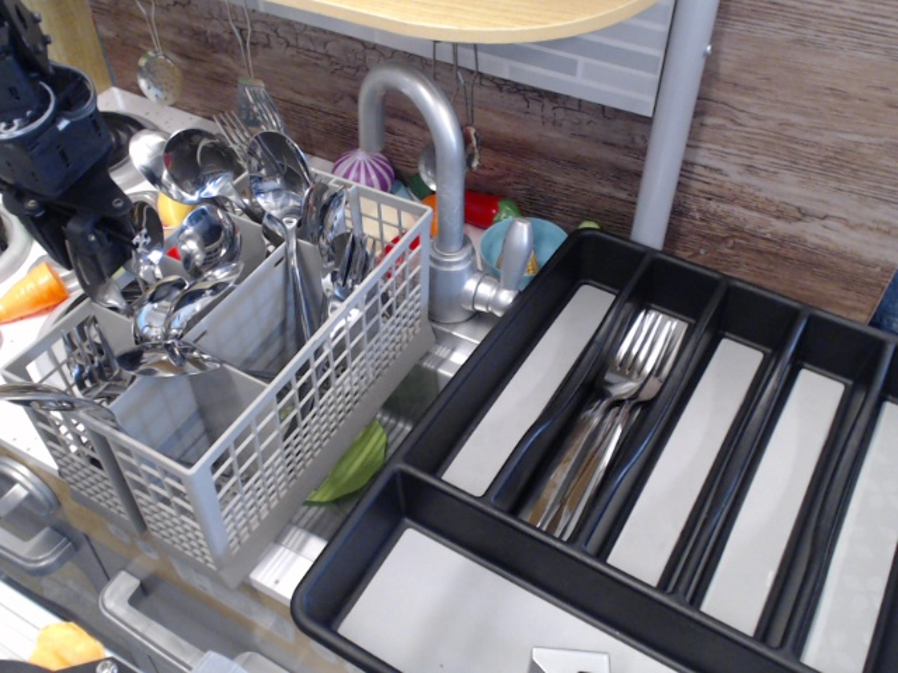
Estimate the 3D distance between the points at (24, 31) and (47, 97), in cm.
3.8
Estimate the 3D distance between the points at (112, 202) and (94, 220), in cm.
2.2
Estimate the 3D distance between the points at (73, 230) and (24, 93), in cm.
7.5
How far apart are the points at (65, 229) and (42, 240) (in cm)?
3.6
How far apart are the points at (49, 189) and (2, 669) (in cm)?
24.3
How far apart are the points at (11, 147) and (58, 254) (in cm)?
8.6
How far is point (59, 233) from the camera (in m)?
0.471
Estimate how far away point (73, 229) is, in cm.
43.2
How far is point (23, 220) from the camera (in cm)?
45.3
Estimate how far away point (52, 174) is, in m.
0.415
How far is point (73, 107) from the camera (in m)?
0.412
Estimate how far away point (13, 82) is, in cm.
37.6
